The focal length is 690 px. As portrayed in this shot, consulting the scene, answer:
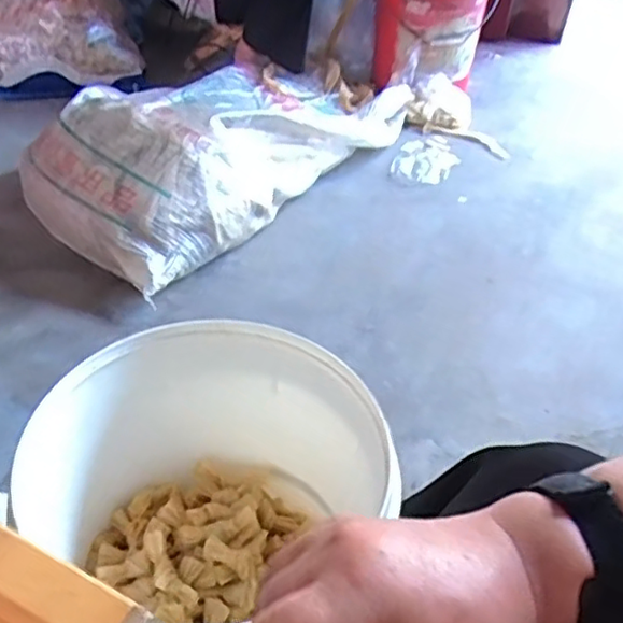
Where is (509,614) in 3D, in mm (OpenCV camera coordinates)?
(74, 113, 258)

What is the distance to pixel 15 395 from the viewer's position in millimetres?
1048

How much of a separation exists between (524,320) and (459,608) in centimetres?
103.8

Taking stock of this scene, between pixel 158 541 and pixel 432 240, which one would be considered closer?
pixel 158 541

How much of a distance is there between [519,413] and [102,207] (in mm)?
776

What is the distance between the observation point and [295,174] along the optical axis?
1.428m

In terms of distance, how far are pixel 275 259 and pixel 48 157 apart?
47.1cm

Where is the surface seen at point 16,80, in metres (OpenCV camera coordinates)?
(-0.789, -0.619, 1.832)

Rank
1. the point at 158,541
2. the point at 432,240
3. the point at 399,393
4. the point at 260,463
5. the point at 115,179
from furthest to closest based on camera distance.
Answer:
the point at 432,240 → the point at 115,179 → the point at 399,393 → the point at 260,463 → the point at 158,541

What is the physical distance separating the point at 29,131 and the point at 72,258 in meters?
0.575

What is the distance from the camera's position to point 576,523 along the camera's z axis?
280 millimetres

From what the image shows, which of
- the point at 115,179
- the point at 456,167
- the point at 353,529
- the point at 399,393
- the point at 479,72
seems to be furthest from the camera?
the point at 479,72

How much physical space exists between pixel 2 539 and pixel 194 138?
1.022m

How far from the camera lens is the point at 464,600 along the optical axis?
0.829 ft

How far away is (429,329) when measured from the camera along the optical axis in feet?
3.884

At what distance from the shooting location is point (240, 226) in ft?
4.272

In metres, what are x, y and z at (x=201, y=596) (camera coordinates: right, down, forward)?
(-0.107, 0.278, 0.672)

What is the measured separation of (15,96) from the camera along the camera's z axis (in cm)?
183.7

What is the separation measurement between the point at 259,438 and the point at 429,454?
34.4 centimetres

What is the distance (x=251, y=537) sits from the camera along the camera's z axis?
2.389 feet

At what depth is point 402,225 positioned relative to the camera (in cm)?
144.7

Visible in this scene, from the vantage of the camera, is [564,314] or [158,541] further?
[564,314]

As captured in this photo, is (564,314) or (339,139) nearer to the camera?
(564,314)
